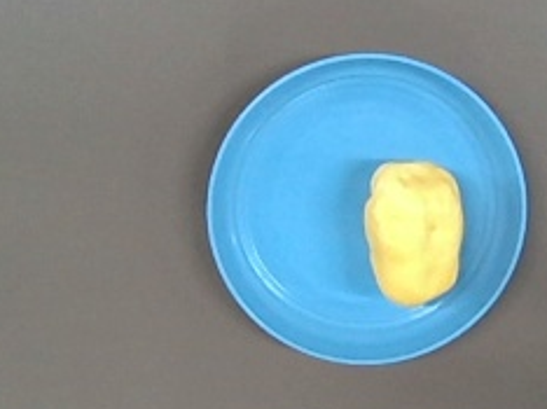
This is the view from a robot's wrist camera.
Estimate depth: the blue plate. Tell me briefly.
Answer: From the viewpoint of this photo, the blue plate is 22.4 inches away.
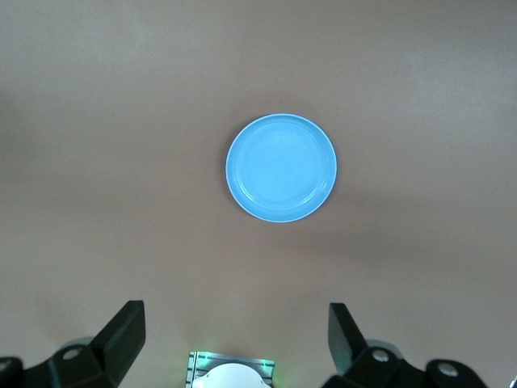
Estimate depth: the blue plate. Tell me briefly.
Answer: From the viewpoint of this photo, the blue plate is 22.4 inches away.
